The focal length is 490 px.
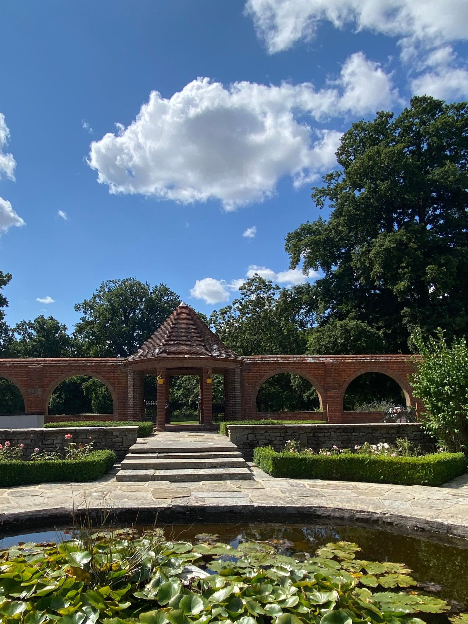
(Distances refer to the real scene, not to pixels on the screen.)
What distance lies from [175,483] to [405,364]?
13922 mm

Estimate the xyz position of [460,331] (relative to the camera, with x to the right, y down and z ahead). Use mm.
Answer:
(10326, 1105, 23815)

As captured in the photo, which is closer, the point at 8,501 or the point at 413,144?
the point at 8,501

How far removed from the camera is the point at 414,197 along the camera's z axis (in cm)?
2673

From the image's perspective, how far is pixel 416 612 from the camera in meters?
3.64

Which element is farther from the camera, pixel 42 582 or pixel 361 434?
pixel 361 434

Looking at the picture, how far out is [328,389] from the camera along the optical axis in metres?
19.8

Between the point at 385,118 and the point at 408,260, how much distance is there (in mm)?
9620

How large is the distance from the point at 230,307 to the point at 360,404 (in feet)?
33.9

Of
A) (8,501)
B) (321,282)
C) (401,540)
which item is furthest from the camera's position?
(321,282)

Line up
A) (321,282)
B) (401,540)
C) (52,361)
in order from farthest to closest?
(321,282), (52,361), (401,540)

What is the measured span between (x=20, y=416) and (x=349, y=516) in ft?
40.4

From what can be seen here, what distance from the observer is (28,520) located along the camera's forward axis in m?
5.78

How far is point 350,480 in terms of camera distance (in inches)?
374

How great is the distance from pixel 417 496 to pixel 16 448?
26.6 ft

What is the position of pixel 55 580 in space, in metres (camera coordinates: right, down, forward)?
(-1.31, 1.97, 3.26)

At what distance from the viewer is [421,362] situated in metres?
12.6

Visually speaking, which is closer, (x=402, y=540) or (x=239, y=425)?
(x=402, y=540)

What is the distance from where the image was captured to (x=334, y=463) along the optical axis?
949cm

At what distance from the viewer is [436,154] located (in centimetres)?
2807

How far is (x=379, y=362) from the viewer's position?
20.3 metres

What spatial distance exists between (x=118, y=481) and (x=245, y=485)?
2479 mm

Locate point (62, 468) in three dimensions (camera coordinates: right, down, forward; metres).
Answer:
(-3.32, 3.04, 8.83)
